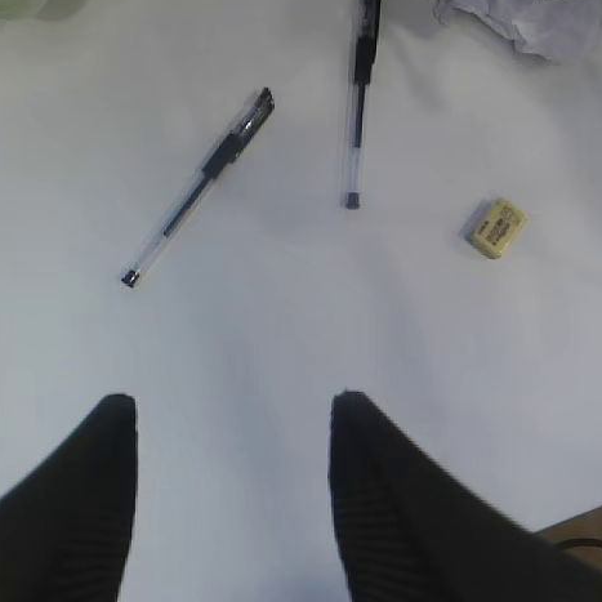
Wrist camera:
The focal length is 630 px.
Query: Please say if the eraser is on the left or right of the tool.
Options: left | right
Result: right
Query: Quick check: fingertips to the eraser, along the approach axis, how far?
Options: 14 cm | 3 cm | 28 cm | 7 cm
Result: 28 cm
